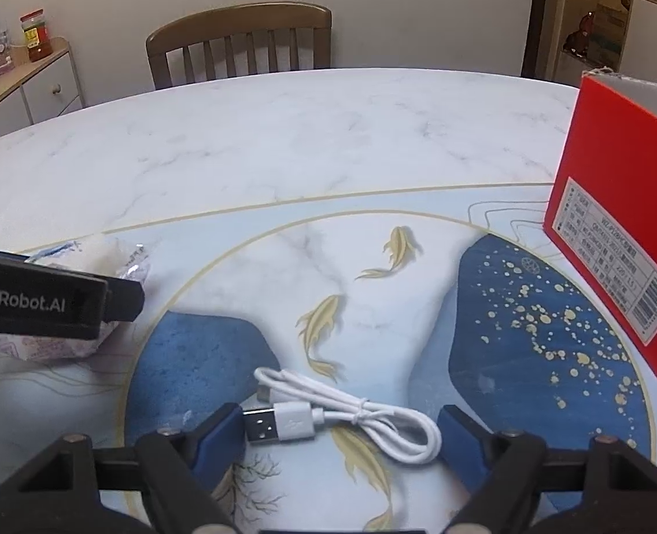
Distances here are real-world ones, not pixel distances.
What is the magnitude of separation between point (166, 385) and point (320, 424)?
0.07 metres

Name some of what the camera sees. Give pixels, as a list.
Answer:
- coiled white USB cable (353,413)

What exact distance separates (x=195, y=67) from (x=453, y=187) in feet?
2.95

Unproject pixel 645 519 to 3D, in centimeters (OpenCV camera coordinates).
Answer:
(5.1, 3.9, 4.6)

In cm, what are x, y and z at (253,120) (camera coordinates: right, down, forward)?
(-7.0, -13.8, 38.3)

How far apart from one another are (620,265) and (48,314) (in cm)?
24.2

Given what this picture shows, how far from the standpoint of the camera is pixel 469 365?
17.9cm

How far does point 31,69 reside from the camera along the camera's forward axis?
0.72 meters

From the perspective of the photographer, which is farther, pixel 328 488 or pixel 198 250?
pixel 198 250

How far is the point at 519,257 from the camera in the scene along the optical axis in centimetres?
23.3

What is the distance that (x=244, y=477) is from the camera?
0.472ft

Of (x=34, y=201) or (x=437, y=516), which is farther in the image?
(x=34, y=201)

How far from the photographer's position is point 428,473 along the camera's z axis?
14.3 cm

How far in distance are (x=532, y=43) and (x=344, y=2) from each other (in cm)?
224.8

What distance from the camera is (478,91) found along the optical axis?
453 millimetres

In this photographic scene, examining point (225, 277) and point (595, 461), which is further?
point (225, 277)

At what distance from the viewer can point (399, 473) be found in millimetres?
143

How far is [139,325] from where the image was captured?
20.1 centimetres
